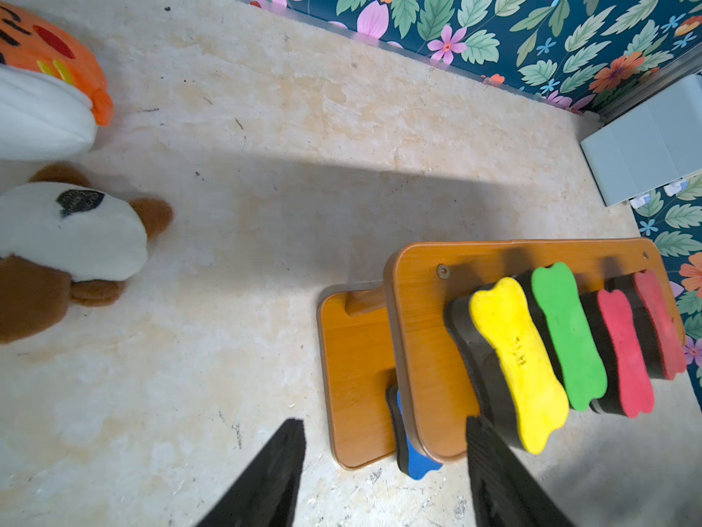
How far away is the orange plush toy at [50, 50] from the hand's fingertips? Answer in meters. The gap is 0.281 meters.
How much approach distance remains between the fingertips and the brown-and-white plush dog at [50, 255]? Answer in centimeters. The brown-and-white plush dog at [50, 255]: 9.2 centimeters.
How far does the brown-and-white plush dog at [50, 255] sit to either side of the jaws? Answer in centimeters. For the brown-and-white plush dog at [50, 255]: 19.7 centimeters left.
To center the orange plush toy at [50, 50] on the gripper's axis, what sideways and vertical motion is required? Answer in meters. The sideways and vertical offset from the gripper's axis to the orange plush toy at [50, 50] is 0.206 meters left and 0.117 meters up.
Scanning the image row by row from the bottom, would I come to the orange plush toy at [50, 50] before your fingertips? No.
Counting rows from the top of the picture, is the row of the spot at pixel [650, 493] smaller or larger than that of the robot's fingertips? The row number is larger for the spot at pixel [650, 493].
